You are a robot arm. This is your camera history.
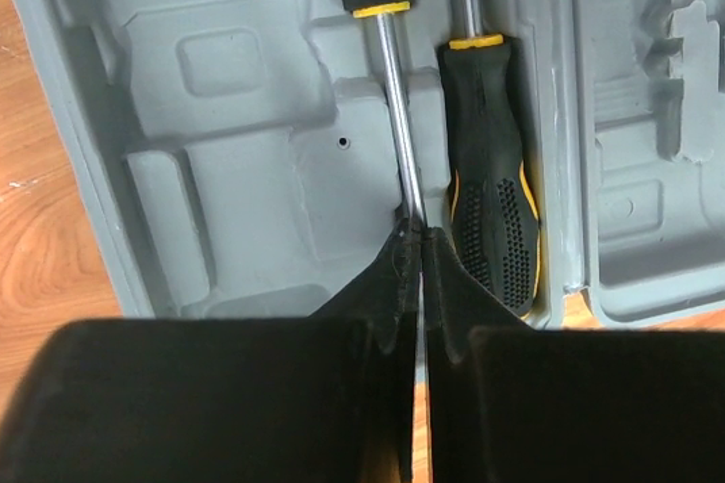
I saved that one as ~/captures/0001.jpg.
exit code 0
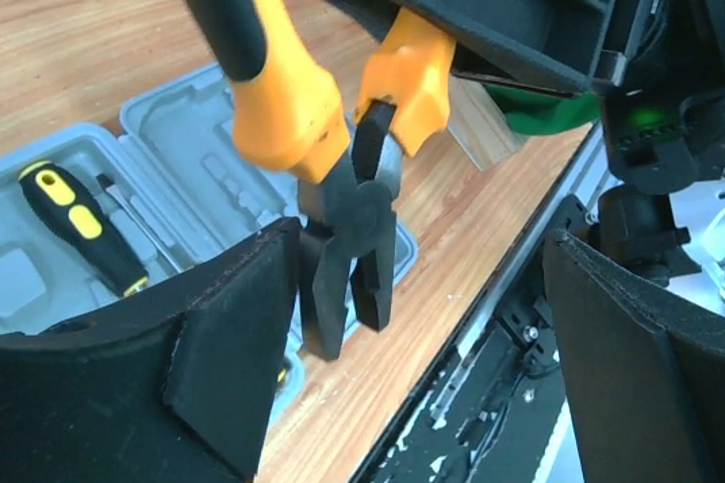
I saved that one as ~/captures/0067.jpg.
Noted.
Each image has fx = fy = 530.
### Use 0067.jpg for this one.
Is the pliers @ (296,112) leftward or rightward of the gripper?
Left.

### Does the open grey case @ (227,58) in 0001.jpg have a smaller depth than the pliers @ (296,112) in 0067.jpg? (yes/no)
No.

